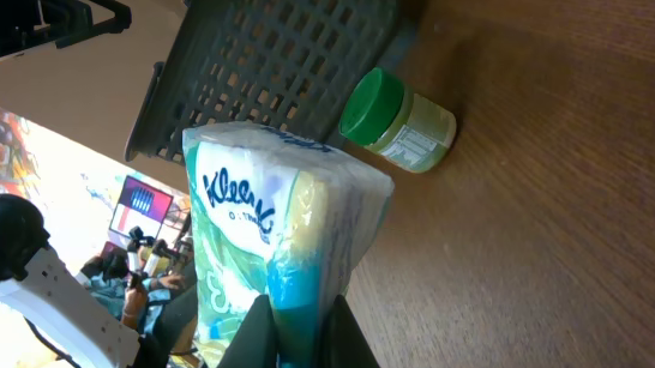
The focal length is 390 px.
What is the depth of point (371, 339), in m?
0.319
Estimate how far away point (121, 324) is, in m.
0.506
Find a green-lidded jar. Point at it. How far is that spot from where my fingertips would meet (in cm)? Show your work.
Where the fingertips would meet: at (295, 316), depth: about 9.5 cm
Green-lidded jar: at (394, 121), depth: about 31.8 cm
Forward = object depth - fingertip depth = 31.8 - 9.5 = 22.3 cm
Right of the fingertips: about 8.0 cm
Down from the fingertips: about -7.7 cm
Distance = sqrt(forward^2 + right^2 + down^2) = sqrt(22.3^2 + 8.0^2 + (-7.7)^2) = 24.9 cm
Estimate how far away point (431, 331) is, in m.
0.263
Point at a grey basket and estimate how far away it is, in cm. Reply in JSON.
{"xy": [288, 30], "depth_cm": 50.5}
